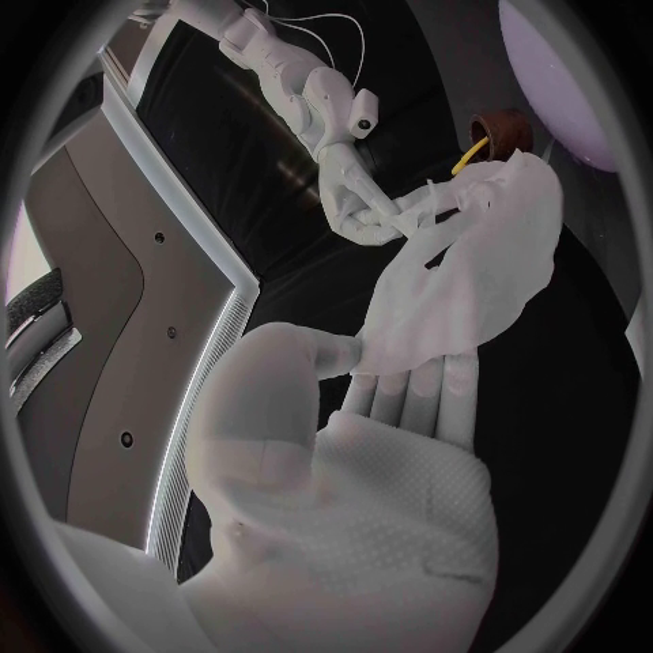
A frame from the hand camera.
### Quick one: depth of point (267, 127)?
I'd estimate 768 millimetres.

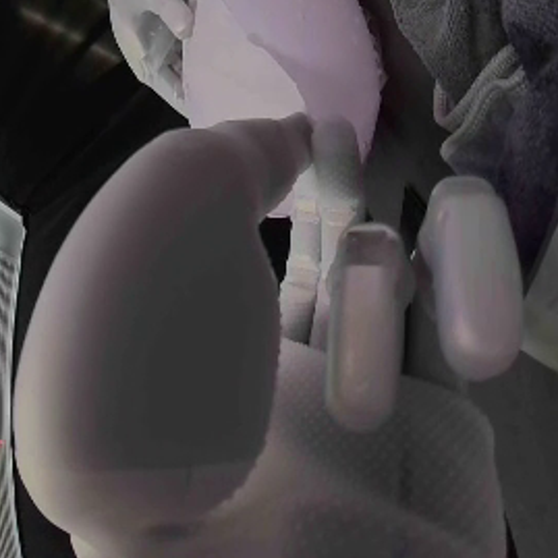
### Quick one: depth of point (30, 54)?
I'd estimate 667 millimetres.

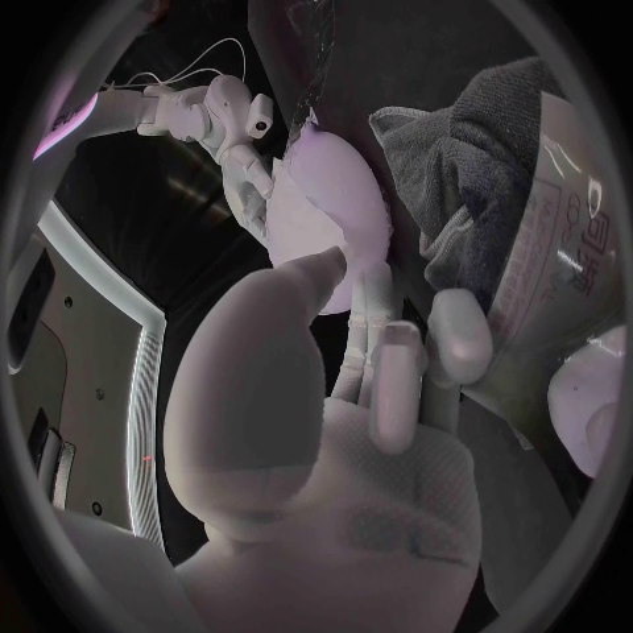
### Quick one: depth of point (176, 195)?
I'd estimate 788 millimetres.

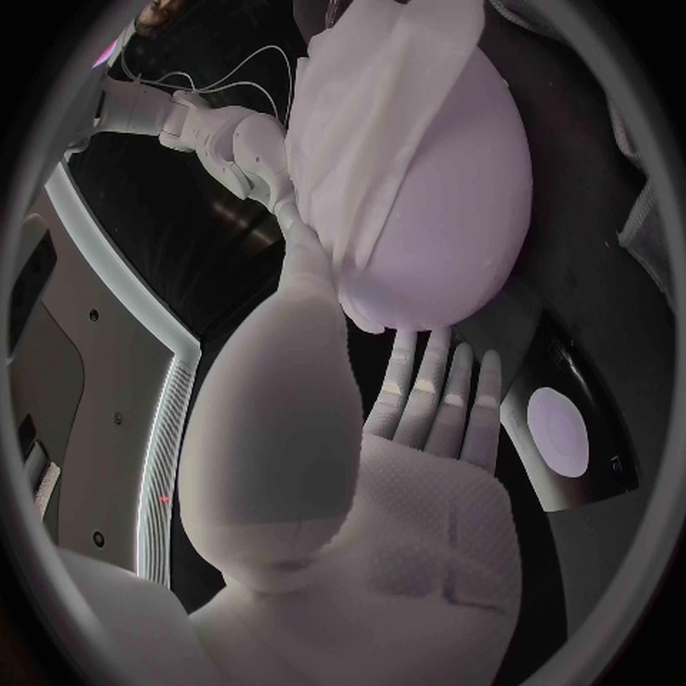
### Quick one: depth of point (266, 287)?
I'd estimate 1138 millimetres.

